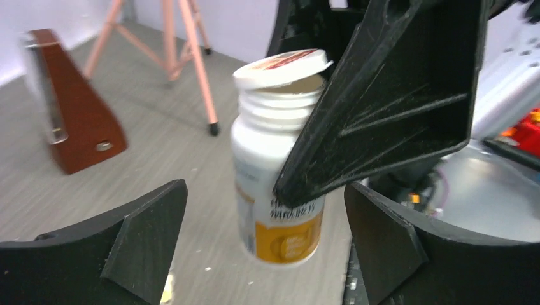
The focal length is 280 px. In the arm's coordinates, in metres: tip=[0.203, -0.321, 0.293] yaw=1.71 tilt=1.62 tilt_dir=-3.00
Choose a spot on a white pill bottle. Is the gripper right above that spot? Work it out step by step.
White pill bottle: pixel (280, 84)
Going straight down, the gripper lands at: (264, 186)
Offset right in the image: about -0.003 m
Offset up in the image: about 0.001 m
Image right, in the arm's axes = (cos(yaw), sin(yaw)) = (cos(1.71), sin(1.71)) = (-0.139, 0.990)
Image up, in the arm's axes = (-sin(yaw), cos(yaw)) = (-0.990, -0.139)
Move = offset right * image right + offset up * image up = -0.003 * (-0.139, 0.990) + 0.001 * (-0.990, -0.139) = (-0.001, -0.003) m
New position = tip + move = (0.203, -0.321) + (-0.001, -0.003) = (0.202, -0.324) m
Distance to move = sqrt((-0.001)^2 + (-0.003)^2) = 0.003 m
Lined up (within 0.02 m)? 0.003 < 0.02, so yes
